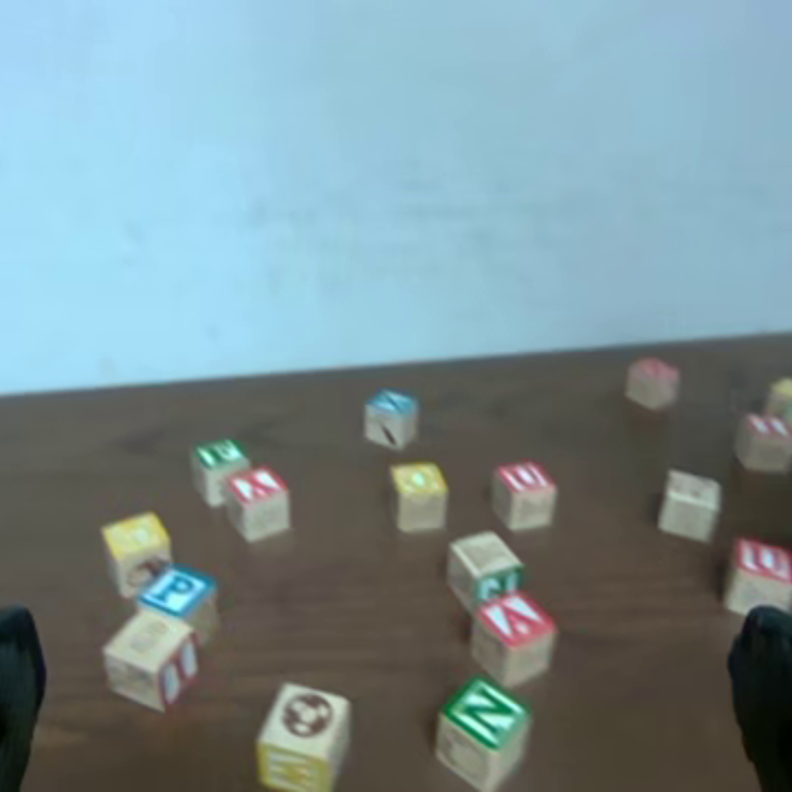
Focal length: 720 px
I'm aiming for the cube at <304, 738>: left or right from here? left
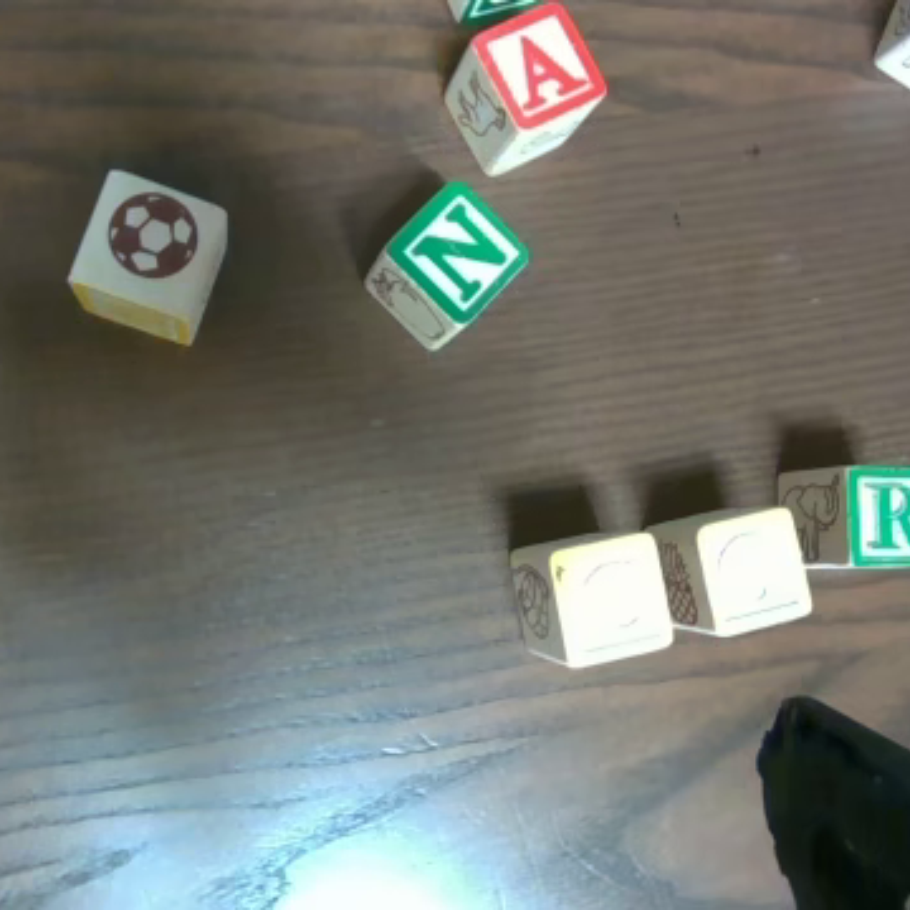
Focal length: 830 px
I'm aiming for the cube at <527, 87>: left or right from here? right
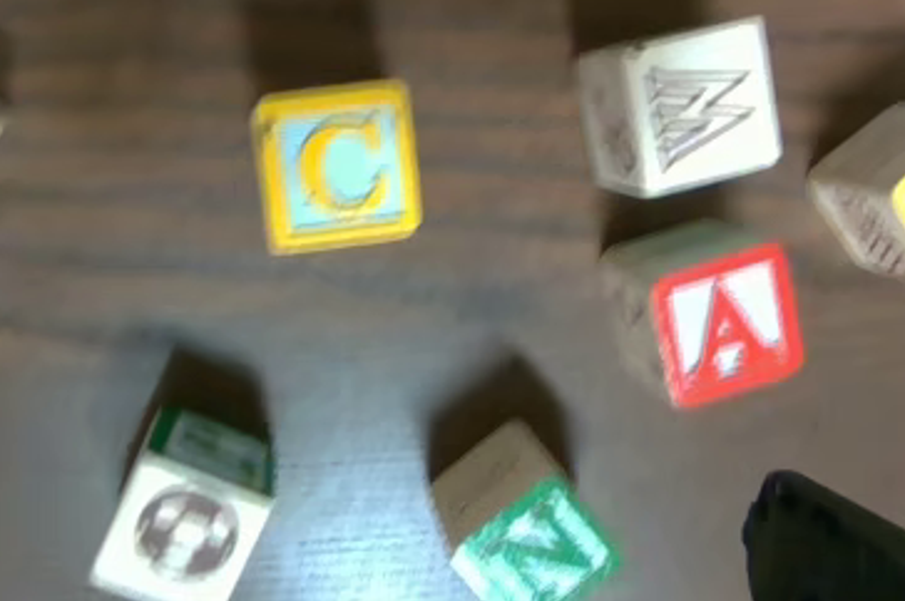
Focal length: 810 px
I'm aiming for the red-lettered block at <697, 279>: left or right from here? right
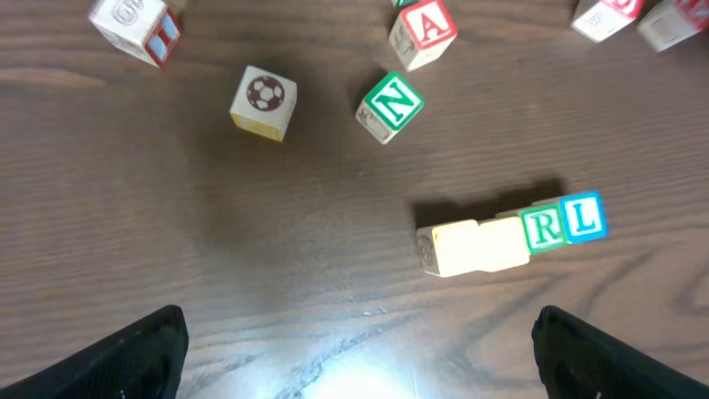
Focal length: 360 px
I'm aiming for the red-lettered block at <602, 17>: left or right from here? right
